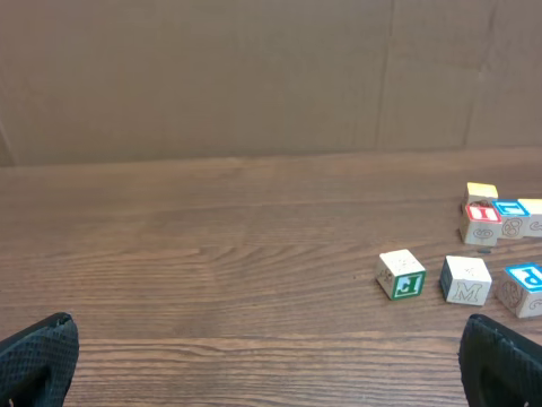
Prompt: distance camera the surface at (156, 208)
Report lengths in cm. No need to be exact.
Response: 48 cm

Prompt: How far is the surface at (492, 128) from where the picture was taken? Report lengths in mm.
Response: 593 mm

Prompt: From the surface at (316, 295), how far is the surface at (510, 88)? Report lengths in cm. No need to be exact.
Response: 47 cm

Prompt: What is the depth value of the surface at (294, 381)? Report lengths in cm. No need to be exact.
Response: 26 cm

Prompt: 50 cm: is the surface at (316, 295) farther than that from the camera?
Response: nope

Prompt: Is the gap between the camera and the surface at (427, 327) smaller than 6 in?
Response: nope

